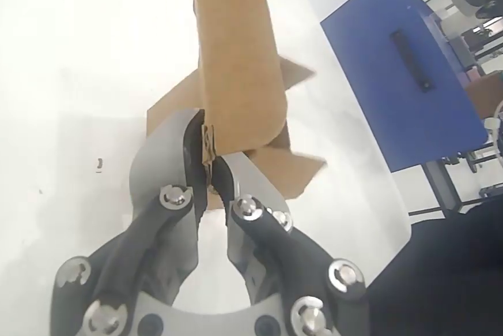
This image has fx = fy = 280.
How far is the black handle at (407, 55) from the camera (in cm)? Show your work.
Physical size: about 13.5 cm
Endpoints: (394, 32), (428, 90)
Apparent size = sqrt((428 - 394)^2 + (90 - 32)^2) = 67 px
Distance from the camera = focal length * physical size / apparent size = 280 * 13.5 / 67 = 56.4 cm
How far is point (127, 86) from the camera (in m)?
0.252
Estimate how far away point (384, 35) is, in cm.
57.9
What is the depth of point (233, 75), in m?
0.094
